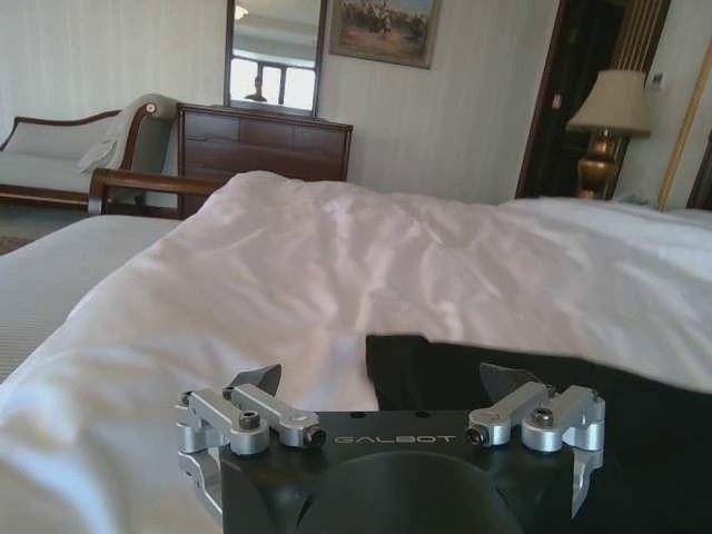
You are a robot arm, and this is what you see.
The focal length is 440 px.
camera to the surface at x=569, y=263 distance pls 839 millimetres
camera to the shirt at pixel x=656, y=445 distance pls 299 millimetres
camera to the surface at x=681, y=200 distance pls 2225 millimetres
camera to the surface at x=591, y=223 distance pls 1391 millimetres
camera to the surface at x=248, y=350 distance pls 354 millimetres
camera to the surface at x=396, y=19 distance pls 3297 millimetres
